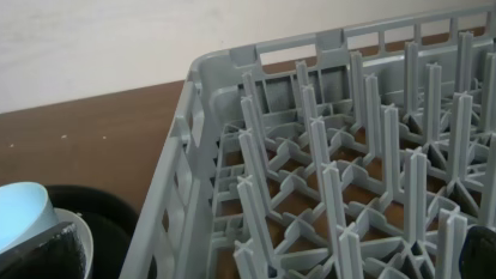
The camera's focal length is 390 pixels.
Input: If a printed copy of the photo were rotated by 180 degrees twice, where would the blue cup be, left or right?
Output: left
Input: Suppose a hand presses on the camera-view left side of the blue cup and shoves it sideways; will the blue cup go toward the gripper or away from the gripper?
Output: toward the gripper
